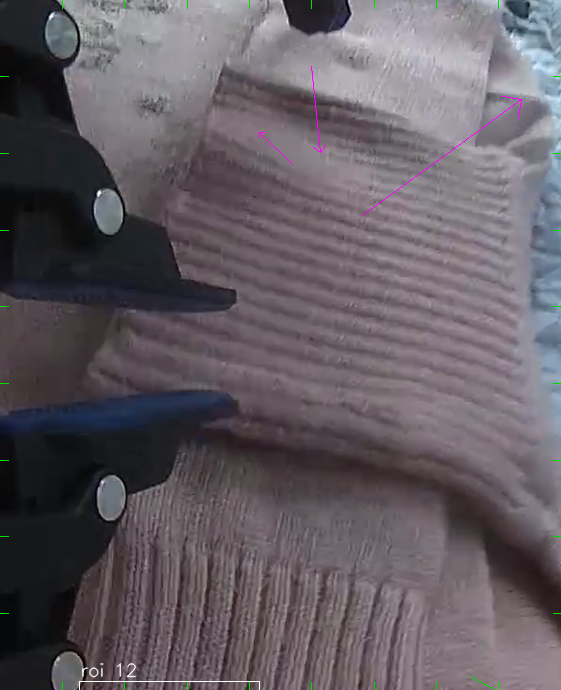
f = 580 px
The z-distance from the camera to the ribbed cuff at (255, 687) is 14 cm.
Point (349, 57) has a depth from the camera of 29 cm.
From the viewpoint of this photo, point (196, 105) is 25 cm away.
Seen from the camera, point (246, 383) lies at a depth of 17 cm.
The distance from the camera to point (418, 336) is 20 cm.
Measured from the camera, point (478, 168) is 25 cm away.
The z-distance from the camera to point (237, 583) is 16 cm.
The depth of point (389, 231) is 22 cm.
